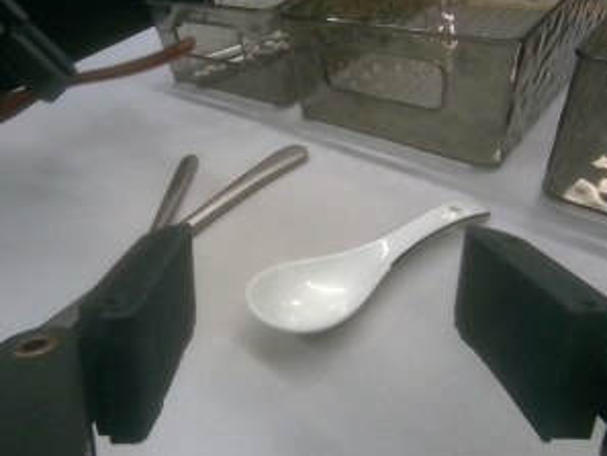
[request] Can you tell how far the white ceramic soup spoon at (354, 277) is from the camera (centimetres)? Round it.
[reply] ~21cm
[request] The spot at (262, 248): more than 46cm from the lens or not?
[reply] Nope
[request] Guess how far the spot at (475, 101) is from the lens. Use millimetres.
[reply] ~240mm
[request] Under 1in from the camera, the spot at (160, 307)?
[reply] Nope
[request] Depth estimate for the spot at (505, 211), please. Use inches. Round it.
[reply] ~9in
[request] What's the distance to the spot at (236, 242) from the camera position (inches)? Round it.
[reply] ~10in
